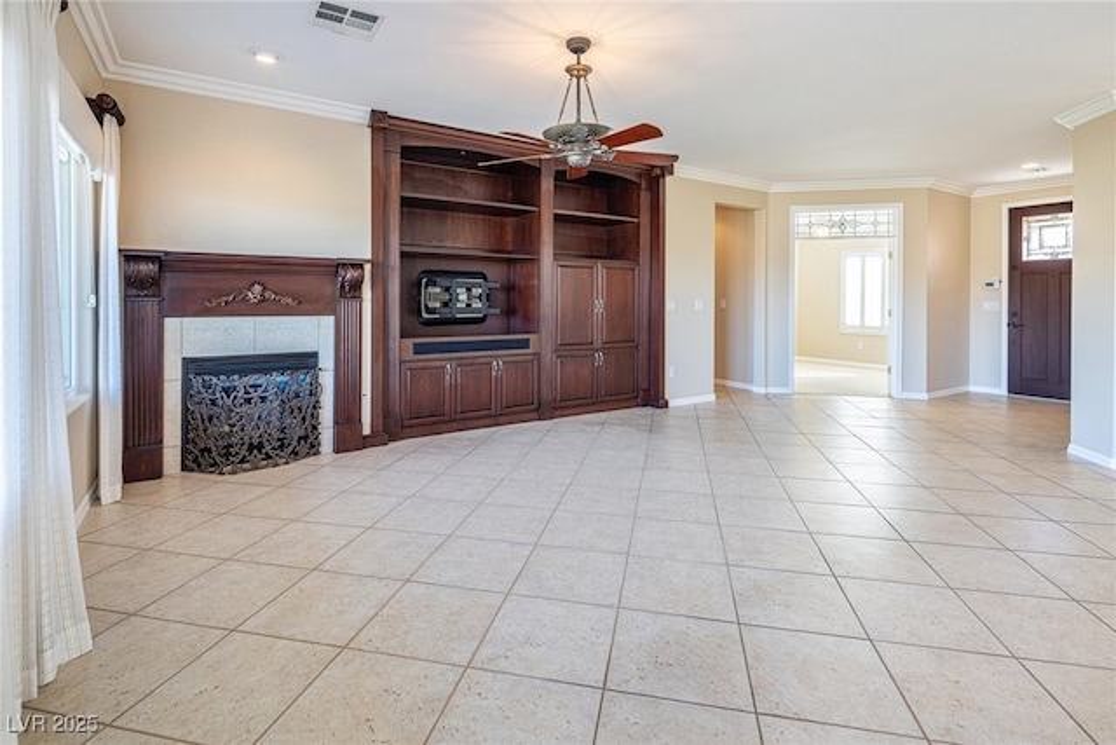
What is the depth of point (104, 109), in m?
3.63
